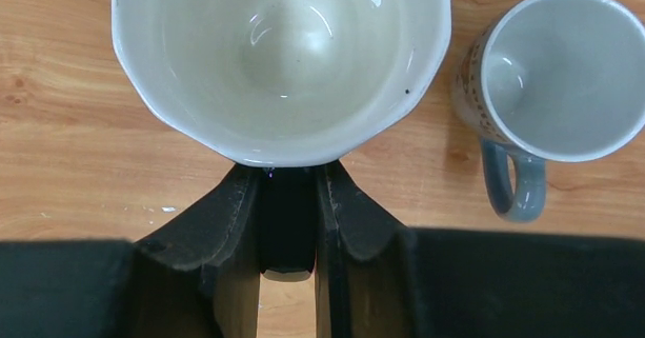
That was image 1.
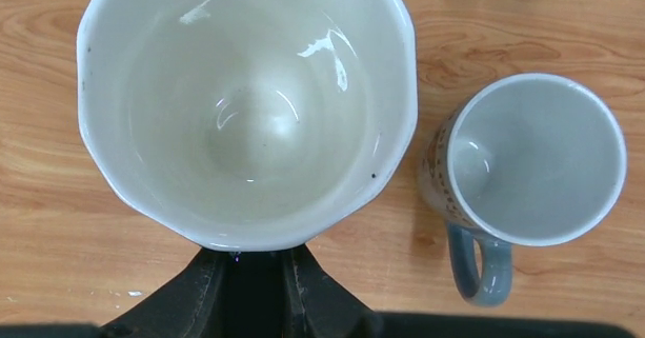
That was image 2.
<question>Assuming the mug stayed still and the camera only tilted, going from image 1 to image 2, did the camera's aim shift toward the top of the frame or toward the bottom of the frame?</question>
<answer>toward the top of the frame</answer>
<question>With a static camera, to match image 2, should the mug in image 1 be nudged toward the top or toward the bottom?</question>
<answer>toward the bottom</answer>
